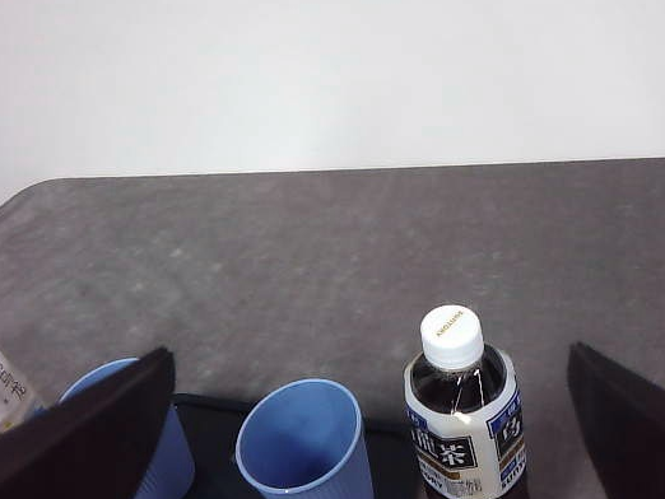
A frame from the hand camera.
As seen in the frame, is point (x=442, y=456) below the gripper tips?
yes
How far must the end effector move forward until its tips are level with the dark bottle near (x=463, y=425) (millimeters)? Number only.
127
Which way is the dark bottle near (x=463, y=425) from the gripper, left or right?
right
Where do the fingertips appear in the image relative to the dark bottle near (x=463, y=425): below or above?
above
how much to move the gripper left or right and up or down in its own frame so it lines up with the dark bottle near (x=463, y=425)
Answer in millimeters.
45 right / 125 down
